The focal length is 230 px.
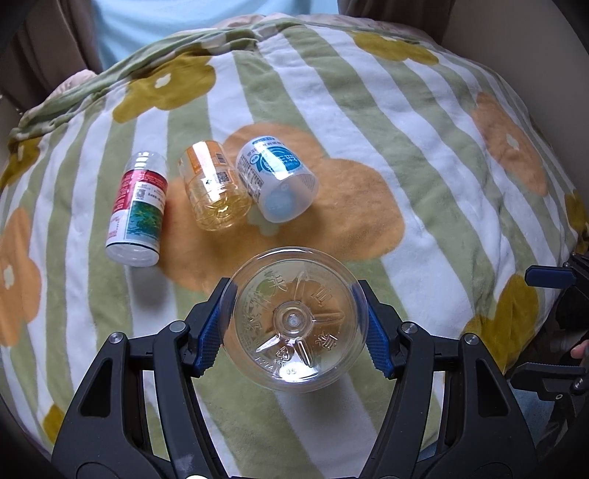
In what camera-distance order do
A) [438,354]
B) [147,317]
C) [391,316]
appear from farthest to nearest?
1. [147,317]
2. [391,316]
3. [438,354]

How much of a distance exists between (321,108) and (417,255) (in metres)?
0.255

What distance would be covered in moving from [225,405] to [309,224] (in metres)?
0.197

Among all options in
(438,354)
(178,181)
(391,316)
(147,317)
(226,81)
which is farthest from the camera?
(226,81)

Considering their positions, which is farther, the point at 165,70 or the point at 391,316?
the point at 165,70

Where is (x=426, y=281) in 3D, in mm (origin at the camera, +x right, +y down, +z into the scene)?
(134, 57, 199)

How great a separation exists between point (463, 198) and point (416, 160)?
8.6 cm

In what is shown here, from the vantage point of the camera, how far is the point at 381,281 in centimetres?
20.5

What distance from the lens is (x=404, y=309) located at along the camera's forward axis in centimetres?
19.0

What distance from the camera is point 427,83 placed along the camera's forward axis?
345mm

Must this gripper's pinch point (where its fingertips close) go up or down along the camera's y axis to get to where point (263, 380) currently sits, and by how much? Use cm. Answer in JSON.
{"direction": "down", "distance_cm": 3.0}

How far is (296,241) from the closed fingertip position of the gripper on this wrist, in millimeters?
96

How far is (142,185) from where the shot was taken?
194mm

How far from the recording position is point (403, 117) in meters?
0.322

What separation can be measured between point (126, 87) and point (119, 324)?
21.12 inches

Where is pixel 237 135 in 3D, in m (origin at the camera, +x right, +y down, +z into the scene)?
(-0.081, -0.127, 0.296)

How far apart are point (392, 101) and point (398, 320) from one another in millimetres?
390

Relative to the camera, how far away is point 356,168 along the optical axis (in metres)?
0.261

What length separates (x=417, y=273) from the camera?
0.205m

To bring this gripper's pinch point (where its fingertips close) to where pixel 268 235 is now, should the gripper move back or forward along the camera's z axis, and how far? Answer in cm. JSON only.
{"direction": "forward", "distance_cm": 10.0}

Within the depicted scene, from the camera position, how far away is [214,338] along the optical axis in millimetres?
79

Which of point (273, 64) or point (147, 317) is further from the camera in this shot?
point (273, 64)

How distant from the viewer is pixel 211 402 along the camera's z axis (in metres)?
0.151

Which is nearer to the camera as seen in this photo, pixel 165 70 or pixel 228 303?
pixel 228 303

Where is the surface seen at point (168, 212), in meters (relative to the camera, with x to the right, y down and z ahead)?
(-0.149, -0.016, 0.237)

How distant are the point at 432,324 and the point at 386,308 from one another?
0.478ft

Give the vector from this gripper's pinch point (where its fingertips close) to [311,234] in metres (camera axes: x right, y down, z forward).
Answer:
(0.016, -0.026, 0.095)
